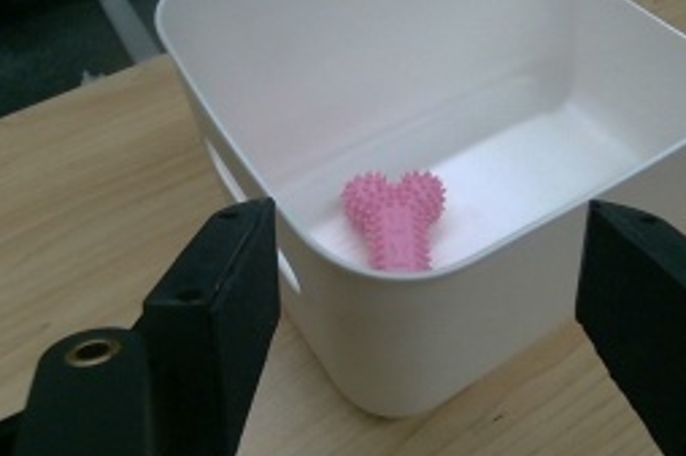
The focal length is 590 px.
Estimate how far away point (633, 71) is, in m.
0.351
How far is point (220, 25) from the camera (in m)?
0.265
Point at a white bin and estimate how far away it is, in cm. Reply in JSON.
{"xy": [422, 39], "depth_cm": 35.2}
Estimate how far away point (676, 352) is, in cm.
7.6
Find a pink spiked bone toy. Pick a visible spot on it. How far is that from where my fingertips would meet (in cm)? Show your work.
Where the fingertips would meet: pixel (422, 249), depth ≈ 11.4 cm
Pink spiked bone toy: pixel (395, 211), depth ≈ 31.4 cm
Forward = object depth − fingertip depth = 31.4 − 11.4 = 20.0 cm
Right of the fingertips ≈ 0.2 cm
Down from the fingertips ≈ -0.7 cm
Distance = √(forward² + right² + down²) = √(20.0² + 0.2² + (-0.7)²) = 20.0 cm
